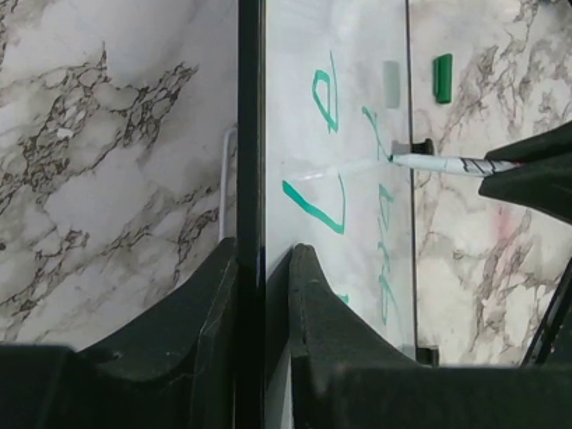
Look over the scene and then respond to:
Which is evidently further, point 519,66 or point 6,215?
point 519,66

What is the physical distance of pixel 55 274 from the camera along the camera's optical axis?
0.291m

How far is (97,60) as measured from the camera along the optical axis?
1.008 feet

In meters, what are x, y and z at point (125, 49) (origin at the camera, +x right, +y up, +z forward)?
(-0.094, 0.097, 0.316)

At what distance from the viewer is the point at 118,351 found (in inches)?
3.02

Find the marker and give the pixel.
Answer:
[435, 164]

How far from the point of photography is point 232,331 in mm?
121

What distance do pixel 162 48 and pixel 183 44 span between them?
0.56 inches

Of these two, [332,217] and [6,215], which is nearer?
[332,217]

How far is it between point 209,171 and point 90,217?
0.077m

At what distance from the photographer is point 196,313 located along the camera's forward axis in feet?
0.310

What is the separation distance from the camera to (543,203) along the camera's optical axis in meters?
0.289

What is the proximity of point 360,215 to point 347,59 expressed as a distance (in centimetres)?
6.4

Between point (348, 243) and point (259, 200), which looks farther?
point (348, 243)

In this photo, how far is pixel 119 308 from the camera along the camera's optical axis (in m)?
0.308

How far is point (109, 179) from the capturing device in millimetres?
308

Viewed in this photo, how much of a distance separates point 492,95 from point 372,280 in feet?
1.049

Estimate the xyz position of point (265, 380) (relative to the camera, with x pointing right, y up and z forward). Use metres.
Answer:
(-0.005, -0.036, 0.120)
